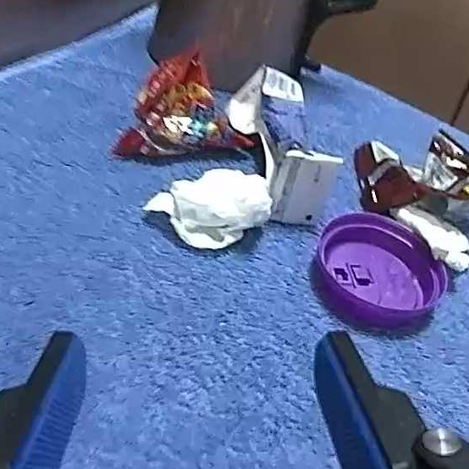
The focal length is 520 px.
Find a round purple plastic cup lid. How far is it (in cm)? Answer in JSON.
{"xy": [375, 271], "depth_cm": 31.2}
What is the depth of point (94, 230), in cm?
29.3
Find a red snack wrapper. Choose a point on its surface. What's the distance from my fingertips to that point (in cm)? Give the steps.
Where the fingertips would meet: pixel (199, 339), depth ≈ 13.1 cm
Red snack wrapper: pixel (177, 114), depth ≈ 36.1 cm
Forward = object depth − fingertip depth = 36.1 − 13.1 = 23.0 cm
Right of the fingertips ≈ -1.6 cm
Down from the fingertips ≈ -9.7 cm
Distance = √(forward² + right² + down²) = √(23.0² + (-1.6)² + (-9.7)²) = 25.0 cm
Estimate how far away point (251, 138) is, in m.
0.387
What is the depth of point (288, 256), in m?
0.312
